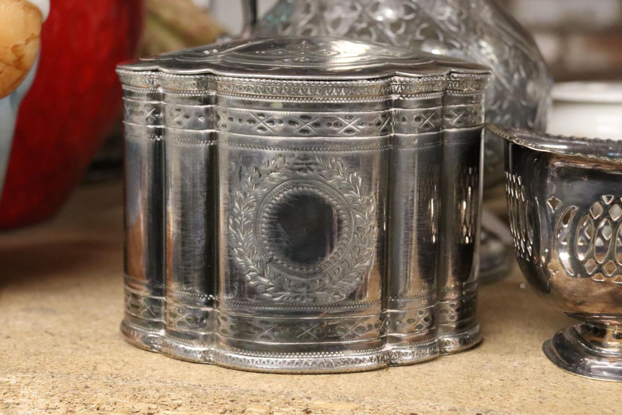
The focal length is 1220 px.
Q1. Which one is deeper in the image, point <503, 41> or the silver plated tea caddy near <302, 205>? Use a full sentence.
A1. Of the silver plated tea caddy near <302, 205> and point <503, 41>, the more remote from the camera is point <503, 41>.

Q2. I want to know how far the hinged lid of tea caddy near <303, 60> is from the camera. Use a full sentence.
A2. The picture puts the hinged lid of tea caddy near <303, 60> at a depth of 404 mm.

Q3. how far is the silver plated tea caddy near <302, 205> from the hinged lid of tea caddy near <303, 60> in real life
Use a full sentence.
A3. The 3D distance between the hinged lid of tea caddy near <303, 60> and the silver plated tea caddy near <302, 205> comes to 48 mm.

